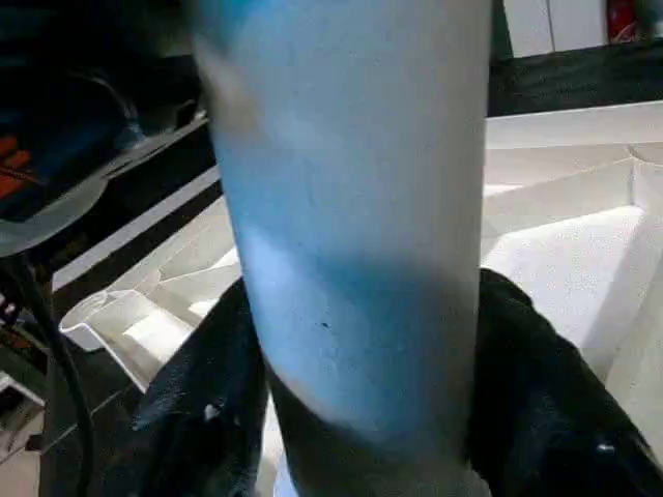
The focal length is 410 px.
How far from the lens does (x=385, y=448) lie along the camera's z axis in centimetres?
7.6

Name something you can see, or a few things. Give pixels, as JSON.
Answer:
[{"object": "white leg", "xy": [352, 239]}]
